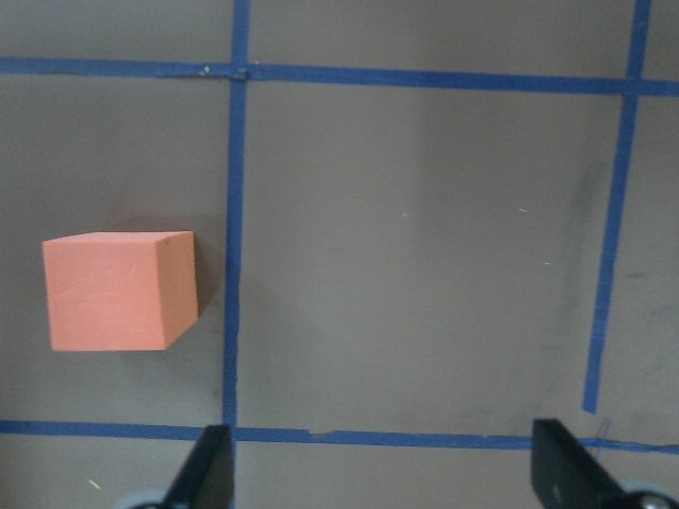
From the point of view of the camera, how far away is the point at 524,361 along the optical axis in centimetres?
32.9

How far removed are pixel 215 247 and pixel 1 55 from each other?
6.89 inches

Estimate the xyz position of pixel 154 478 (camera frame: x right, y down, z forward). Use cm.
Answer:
(-13.0, 15.5, 34.2)

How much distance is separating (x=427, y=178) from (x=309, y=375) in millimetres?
151

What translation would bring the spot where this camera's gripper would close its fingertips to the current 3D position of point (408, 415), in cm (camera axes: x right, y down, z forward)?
(3.4, 5.0, 17.5)

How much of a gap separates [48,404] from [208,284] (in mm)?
140

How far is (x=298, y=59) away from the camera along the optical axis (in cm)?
30.1

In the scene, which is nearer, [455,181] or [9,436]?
[455,181]

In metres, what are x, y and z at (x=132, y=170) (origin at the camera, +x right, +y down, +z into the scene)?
(-0.132, -0.055, 0.311)

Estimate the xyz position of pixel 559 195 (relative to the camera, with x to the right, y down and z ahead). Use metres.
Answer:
(0.139, -0.039, 0.313)

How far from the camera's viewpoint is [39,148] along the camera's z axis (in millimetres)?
309

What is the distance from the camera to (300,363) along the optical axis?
330 millimetres

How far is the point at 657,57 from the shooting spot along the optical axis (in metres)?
0.300

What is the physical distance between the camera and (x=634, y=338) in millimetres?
327

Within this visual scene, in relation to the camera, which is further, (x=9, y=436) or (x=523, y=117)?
(x=9, y=436)

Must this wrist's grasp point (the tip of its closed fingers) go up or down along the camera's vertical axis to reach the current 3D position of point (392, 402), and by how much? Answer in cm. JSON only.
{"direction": "down", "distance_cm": 4.1}

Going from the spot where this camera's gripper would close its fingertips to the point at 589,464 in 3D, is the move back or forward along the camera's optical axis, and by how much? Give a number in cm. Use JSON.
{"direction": "back", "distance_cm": 4.4}

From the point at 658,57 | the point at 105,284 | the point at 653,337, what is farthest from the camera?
the point at 653,337

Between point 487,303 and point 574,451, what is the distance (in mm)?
205

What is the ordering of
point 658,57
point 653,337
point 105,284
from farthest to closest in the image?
point 653,337 > point 658,57 > point 105,284

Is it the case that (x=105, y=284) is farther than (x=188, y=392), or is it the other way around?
(x=188, y=392)

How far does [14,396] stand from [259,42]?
0.286 m

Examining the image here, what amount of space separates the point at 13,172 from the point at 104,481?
8.56 inches

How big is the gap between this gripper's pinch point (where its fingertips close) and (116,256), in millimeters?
172

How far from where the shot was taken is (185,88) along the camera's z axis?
0.304 metres

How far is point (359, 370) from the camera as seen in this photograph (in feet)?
1.084

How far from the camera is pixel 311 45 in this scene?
0.300 meters
